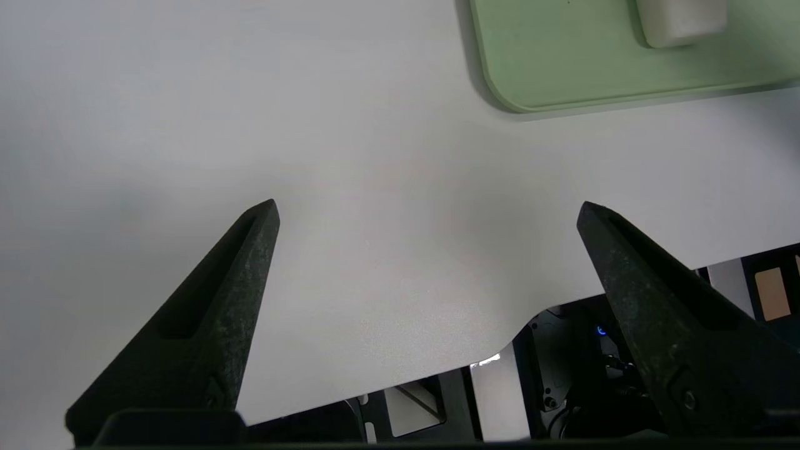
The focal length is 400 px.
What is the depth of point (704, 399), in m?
0.07
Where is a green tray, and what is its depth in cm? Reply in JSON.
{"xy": [567, 57], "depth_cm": 30.6}
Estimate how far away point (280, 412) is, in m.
0.25
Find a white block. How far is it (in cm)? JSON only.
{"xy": [679, 20], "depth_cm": 30.0}
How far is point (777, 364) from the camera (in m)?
0.07
